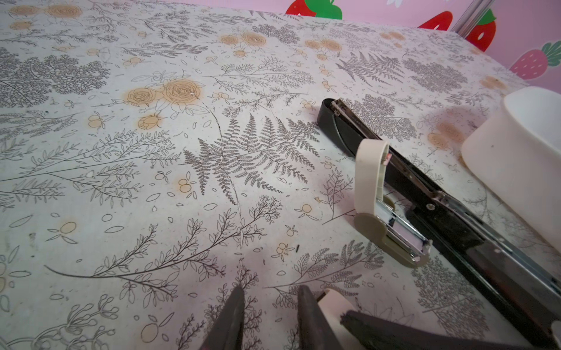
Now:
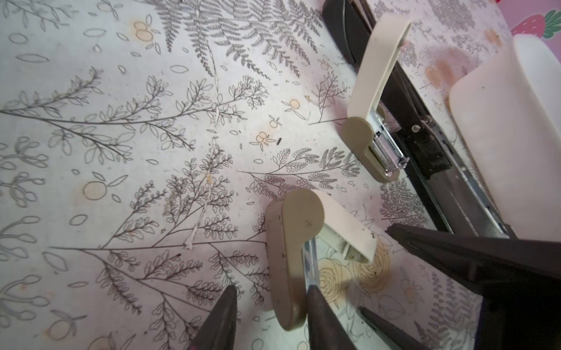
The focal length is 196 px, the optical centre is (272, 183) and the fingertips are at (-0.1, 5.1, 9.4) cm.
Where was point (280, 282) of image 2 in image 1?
out of view
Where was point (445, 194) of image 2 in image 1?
[490, 269]
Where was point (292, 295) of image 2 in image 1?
out of view
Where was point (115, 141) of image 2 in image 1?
[165, 282]
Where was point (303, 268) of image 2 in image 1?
out of view
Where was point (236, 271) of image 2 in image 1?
out of view
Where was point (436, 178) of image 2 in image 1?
[473, 253]
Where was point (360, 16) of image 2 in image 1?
[349, 123]
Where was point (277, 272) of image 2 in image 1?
out of view
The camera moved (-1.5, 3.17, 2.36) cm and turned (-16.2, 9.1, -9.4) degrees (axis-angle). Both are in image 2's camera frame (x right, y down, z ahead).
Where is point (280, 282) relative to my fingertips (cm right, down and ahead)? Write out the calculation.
In image 1: out of view, so can't triangulate
Estimated depth ≈ 10.0 cm
Right of the camera ≈ 0.4 cm
Down from the camera ≈ 4.7 cm
Offset = (right, down, depth) - fingertips = (0.4, 4.7, 10.0) - (-0.1, 5.1, 9.4) = (0.5, -0.4, 0.6) cm
Is that point where the fingertips would close? maybe
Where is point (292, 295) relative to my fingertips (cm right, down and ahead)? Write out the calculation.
In image 1: out of view, so can't triangulate
Estimated depth ≈ 9.1 cm
Right of the camera ≈ 0.9 cm
Down from the camera ≈ 4.9 cm
Offset = (right, down, depth) - fingertips = (0.9, 4.9, 9.1) - (-0.1, 5.1, 9.4) = (1.0, -0.2, -0.3) cm
Is that point where the fingertips would close? yes
